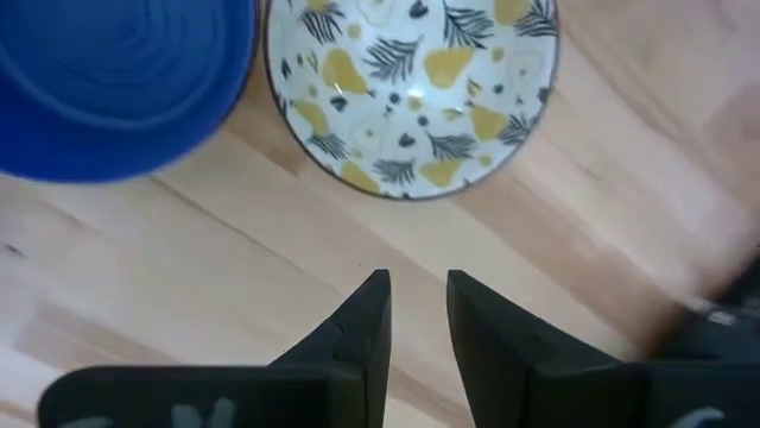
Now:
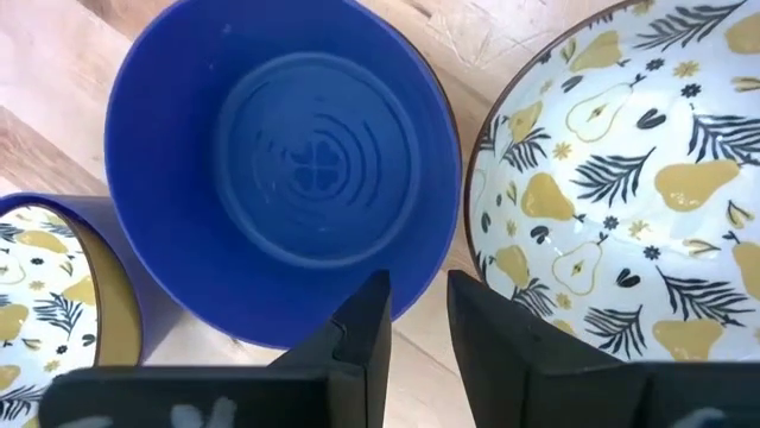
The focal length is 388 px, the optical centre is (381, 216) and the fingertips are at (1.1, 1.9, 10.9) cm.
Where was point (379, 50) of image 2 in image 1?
out of view
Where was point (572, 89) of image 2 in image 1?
out of view
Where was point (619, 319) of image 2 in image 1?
[397, 165]
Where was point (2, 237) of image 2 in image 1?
out of view
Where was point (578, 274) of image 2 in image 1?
[370, 137]
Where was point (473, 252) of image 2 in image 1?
[273, 91]
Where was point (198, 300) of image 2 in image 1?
out of view
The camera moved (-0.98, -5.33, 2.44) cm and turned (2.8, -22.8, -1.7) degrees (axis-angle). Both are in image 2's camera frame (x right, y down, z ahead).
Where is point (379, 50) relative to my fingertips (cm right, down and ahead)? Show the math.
Same point in image 1: out of view, so can't triangulate
Depth ≈ 12.5 cm
Right of the camera = (x - centre x) · depth / focal length = (379 - 381) · 12.5 / 388 = -0.1 cm
Down from the camera = (y - centre y) · depth / focal length = (50 - 216) · 12.5 / 388 = -5.3 cm
Offset = (right, down, depth) - fingertips = (-0.1, -5.3, 12.5) - (1.1, 1.9, 10.9) = (-1.2, -7.2, 1.6) cm
Would closing now pinch that exact spot? no
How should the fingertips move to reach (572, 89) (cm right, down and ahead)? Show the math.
Same point in image 1: out of view, so can't triangulate
Depth ≈ 14.0 cm
Right of the camera = (x - centre x) · depth / focal length = (572 - 381) · 14.0 / 388 = 6.9 cm
Down from the camera = (y - centre y) · depth / focal length = (89 - 216) · 14.0 / 388 = -4.6 cm
Offset = (right, down, depth) - fingertips = (6.9, -4.6, 14.0) - (1.1, 1.9, 10.9) = (5.8, -6.5, 3.1) cm
Would closing now pinch that exact spot? no
